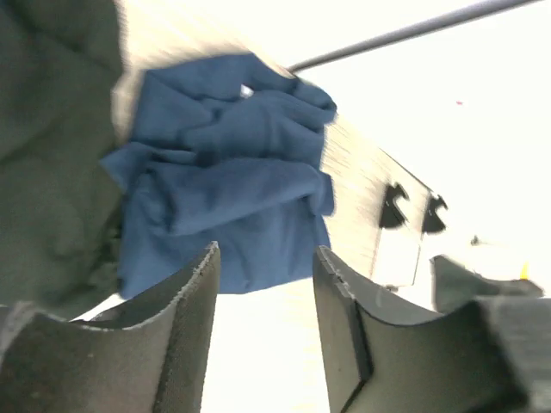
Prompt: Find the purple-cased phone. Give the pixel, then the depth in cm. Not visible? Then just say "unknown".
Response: unknown

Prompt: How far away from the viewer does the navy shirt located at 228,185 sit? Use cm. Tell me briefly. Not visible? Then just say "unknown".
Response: 26.1 centimeters, roughly.

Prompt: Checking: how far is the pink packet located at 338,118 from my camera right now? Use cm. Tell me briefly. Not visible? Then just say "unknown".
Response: unknown

